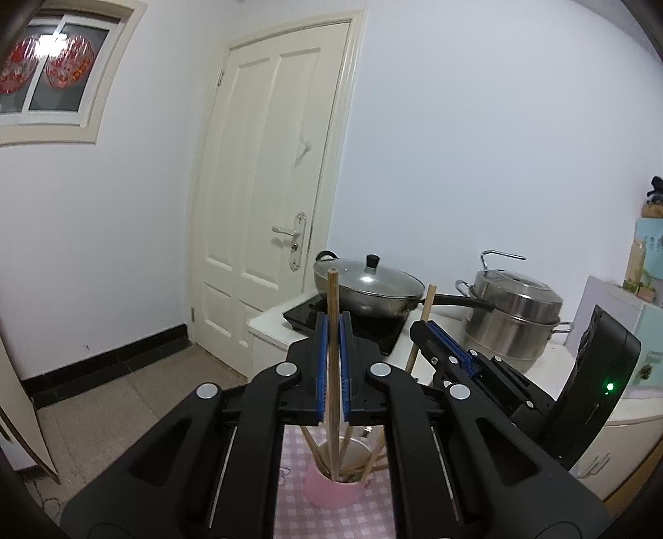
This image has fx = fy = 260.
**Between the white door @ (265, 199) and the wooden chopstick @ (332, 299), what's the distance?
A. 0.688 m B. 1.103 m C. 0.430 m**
B. 1.103 m

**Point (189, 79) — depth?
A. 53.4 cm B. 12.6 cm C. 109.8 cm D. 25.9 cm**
C. 109.8 cm

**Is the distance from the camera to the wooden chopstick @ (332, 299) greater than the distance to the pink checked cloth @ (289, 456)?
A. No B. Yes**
A. No

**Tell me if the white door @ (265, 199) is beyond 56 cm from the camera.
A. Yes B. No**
A. Yes

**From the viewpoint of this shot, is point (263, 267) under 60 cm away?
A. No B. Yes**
A. No

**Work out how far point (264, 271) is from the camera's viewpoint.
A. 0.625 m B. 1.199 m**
B. 1.199 m

